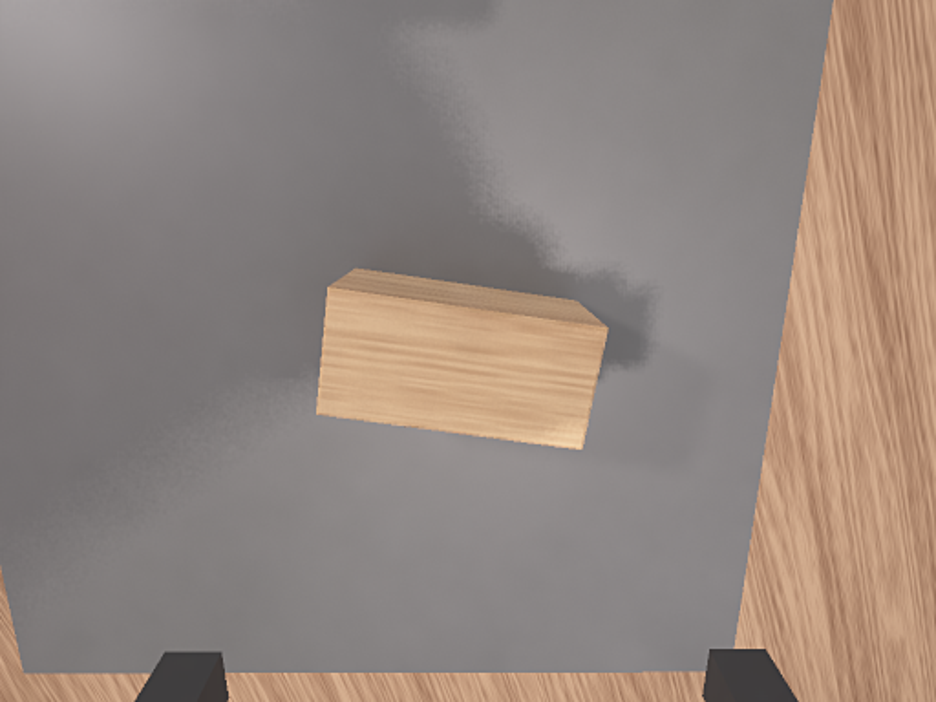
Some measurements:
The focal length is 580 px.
**Where does the block located at 459,359 sit relative to the end effector, in its frame, along all three axes?
1) 0.2 cm left, 3.1 cm up and 7.7 cm forward 2) 0.2 cm left, 3.1 cm down and 7.7 cm forward**
1)

**Tell me which way, left or right, the TCP should go for pixel 606,0.
1) right 2) left**
1)

**If the jaws kept going straight ahead, would they pass within 4 cm of pixel 657,231?
1) No 2) Yes**
1)

**For this image, determine the depth of pixel 657,231.
1) 20.4 cm 2) 11.4 cm 3) 36.5 cm**
1)

**Relative to the gripper, where exactly is pixel 624,10: left/right, above/below, ahead/behind?
1) 5.1 cm right, 13.1 cm down and 13.1 cm forward 2) 5.1 cm left, 13.1 cm down and 13.1 cm forward 3) 5.1 cm right, 13.1 cm up and 13.1 cm forward 4) 5.1 cm left, 13.1 cm up and 13.1 cm forward**
3)

**Forward gap along the approach axis between gripper tips and pixel 606,0?
1) 6.9 cm 2) 3.7 cm 3) 13.1 cm**
3)

